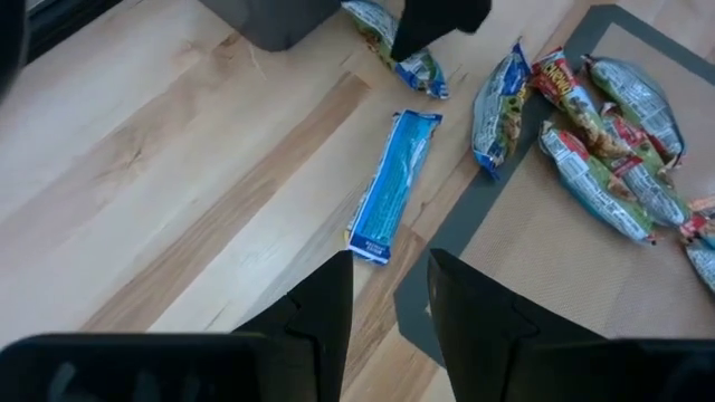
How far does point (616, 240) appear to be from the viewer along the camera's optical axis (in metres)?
0.304

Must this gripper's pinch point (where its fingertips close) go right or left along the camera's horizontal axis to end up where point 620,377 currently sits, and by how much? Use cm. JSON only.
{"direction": "right", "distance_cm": 1.7}

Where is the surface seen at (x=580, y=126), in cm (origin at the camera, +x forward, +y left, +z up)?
(30.4, -18.6, 6.6)

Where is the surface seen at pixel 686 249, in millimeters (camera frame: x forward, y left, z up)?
(302, -276, -38)

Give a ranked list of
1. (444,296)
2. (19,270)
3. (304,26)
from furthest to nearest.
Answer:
(304,26) > (19,270) > (444,296)

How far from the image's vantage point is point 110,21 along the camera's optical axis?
315 mm

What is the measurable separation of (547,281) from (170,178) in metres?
0.307

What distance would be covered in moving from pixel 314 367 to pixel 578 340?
0.042 meters

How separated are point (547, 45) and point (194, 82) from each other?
1.120ft

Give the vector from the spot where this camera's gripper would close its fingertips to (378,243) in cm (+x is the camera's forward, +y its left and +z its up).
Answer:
(15.5, -0.3, -0.9)

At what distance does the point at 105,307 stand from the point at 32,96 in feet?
0.603

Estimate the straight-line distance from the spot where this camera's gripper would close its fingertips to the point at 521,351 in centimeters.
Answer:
5.5

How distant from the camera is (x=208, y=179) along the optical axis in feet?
0.923

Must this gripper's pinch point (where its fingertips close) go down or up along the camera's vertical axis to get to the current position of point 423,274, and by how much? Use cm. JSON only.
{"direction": "down", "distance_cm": 3.4}

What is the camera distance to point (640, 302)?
0.290 metres

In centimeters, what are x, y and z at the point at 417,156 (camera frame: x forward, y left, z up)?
(28.7, -4.5, 3.8)

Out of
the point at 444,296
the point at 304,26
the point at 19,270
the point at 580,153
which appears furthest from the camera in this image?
the point at 304,26

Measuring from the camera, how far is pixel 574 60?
1.187 feet

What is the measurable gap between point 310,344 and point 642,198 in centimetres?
35.7

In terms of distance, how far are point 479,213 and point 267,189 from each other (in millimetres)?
173

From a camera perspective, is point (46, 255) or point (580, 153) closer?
point (46, 255)

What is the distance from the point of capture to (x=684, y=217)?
0.289m

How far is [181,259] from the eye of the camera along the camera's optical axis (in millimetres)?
261

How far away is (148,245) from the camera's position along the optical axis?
0.261m

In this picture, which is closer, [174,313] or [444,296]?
[444,296]

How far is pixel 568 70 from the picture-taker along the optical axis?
1.019 ft

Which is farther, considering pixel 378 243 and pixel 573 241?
pixel 573 241
